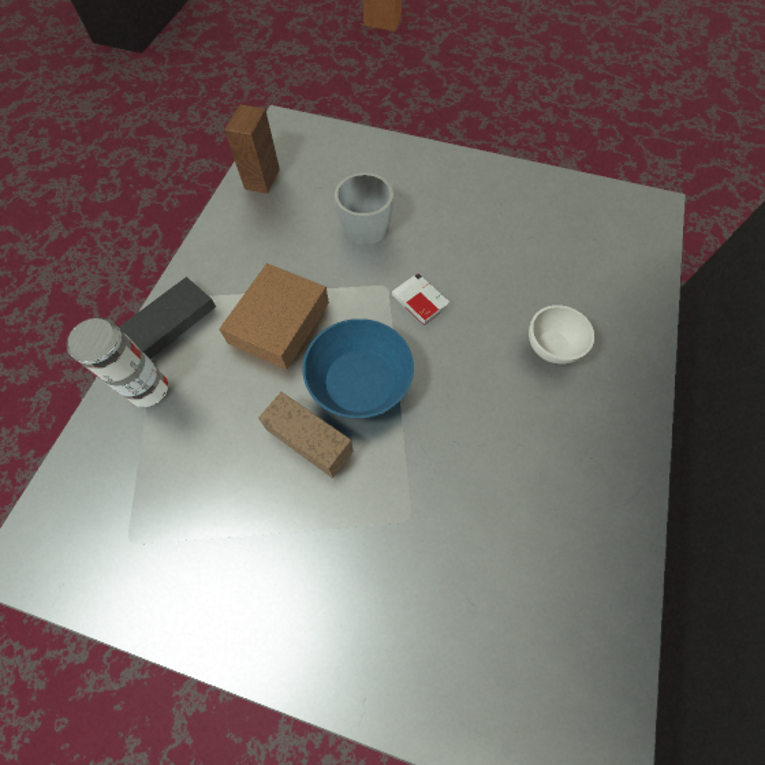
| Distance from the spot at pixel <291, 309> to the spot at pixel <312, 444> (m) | 0.191m |
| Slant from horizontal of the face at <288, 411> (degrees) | 0 degrees |
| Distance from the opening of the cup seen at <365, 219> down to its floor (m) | 0.058m |
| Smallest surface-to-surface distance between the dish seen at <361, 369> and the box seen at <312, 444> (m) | 0.012m |
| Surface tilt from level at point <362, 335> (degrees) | 62 degrees |
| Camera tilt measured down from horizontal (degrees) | 65 degrees |
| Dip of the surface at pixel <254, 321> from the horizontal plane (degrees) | 0 degrees |
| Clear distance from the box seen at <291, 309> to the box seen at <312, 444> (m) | 0.051m |
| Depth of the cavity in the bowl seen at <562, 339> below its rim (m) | 0.034m |
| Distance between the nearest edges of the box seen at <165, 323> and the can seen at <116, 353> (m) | 0.018m |
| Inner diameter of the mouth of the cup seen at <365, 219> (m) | 0.074m |
